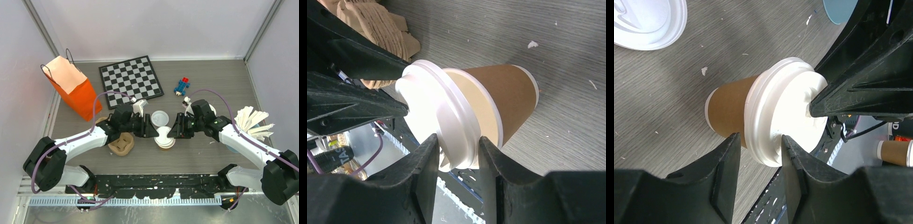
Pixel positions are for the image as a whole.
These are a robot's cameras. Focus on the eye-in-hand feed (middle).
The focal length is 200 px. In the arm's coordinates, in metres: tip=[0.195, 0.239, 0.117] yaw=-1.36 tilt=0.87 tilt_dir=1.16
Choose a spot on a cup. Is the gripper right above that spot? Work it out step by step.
Cup: pixel (503, 98)
Spot straight below the gripper: (527, 101)
Gap right in the picture ≈ 0.014 m (as if seen from straight overhead; perspective puts the point's pixel left of the landing spot)
Gap up in the picture ≈ 0.025 m
Picture right, in the arm's axes = (cos(yaw), sin(yaw)) = (cos(-1.36), sin(-1.36)) = (0.209, -0.978)
Picture up, in the arm's axes = (-sin(yaw), cos(yaw)) = (0.978, 0.209)
Move = gap right * picture right + gap up * picture up = 0.014 * (0.209, -0.978) + 0.025 * (0.978, 0.209) = (0.027, -0.008) m
Goal = tip + move = (0.195, 0.239) + (0.027, -0.008) = (0.222, 0.231) m
Length of the move = sqrt(0.027^2 + (-0.008)^2) = 0.028 m
Lined up (within 0.02 m)? 0.028 >= 0.02, so no
